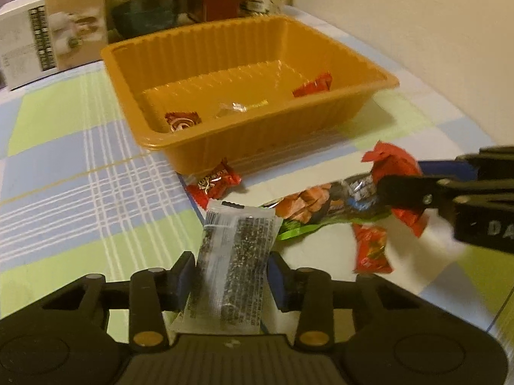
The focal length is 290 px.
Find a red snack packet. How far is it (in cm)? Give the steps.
Pixel: (212, 185)
Endpoints: (194, 199), (233, 170)
Span in pixels = sqrt((233 - 194)^2 + (199 - 170)^2) = 49 px
Actual span: about 3.8 cm
Depth = focal length * actual span / span in pixels = 290 * 3.8 / 49 = 22.5 cm
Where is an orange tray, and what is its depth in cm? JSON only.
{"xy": [202, 67], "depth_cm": 34.4}
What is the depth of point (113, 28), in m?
0.45
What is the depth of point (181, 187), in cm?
23.3
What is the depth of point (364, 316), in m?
0.07
